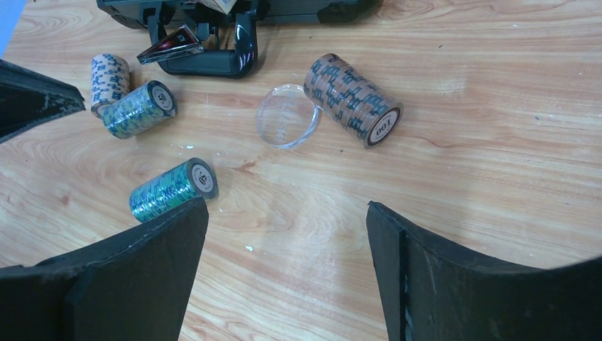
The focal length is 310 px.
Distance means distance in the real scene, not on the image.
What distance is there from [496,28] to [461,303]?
23.2 centimetres

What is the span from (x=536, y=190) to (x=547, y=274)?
18.3 centimetres

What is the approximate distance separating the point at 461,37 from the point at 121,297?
261mm

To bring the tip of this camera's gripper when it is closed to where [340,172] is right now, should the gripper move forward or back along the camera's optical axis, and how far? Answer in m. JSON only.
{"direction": "forward", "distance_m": 0.090}

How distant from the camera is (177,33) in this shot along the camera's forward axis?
319 millimetres

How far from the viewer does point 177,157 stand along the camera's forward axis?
0.313m

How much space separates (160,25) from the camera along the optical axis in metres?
0.312

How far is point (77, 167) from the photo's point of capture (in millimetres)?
380

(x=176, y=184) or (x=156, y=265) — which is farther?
(x=176, y=184)

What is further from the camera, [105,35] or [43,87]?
[105,35]

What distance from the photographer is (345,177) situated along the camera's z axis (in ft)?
0.775

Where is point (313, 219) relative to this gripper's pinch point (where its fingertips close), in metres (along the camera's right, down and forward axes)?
(0.018, 0.021, 0.089)

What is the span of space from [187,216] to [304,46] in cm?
21.4

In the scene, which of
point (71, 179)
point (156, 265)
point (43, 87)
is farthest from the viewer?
point (71, 179)

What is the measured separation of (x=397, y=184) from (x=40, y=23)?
0.655m

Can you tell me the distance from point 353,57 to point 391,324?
21.4cm

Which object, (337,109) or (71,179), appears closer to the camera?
(337,109)

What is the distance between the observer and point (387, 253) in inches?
4.37

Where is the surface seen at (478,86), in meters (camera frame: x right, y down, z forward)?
(0.128, -0.058, 0.213)

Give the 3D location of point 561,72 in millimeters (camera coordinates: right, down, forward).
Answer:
(171, -63, 195)

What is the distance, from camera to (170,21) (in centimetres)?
31.6

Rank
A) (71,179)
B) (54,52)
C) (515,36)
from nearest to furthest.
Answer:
(515,36) → (71,179) → (54,52)

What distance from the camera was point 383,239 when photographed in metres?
0.117

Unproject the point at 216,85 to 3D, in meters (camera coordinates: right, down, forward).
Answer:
(-0.084, -0.086, 0.316)

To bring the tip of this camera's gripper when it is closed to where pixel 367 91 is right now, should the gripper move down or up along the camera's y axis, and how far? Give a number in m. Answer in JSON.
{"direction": "up", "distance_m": 0.070}

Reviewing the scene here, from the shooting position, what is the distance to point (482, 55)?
21.7 cm

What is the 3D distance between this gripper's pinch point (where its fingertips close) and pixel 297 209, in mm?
98
